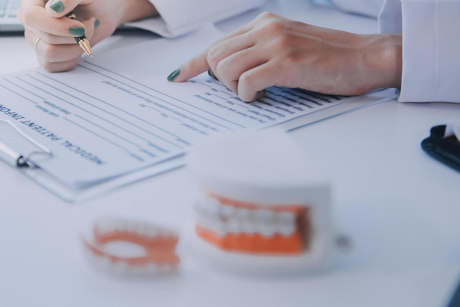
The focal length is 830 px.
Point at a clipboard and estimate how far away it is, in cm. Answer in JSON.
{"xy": [34, 152], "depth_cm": 52.1}
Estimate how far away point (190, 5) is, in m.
0.743
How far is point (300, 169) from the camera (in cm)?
42.6
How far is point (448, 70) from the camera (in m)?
0.581
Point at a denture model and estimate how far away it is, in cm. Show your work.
Pixel: (260, 204)
Edges: (205, 139), (318, 269)
Size in the image = sqrt((318 - 205)**2 + (269 - 139)**2) = 172 px
Physical size ~ 9.0 cm
Distance = focal length * physical size / size in the image = 830 * 9.0 / 172 = 43.4 cm
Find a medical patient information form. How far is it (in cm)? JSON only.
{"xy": [123, 107], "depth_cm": 58.4}
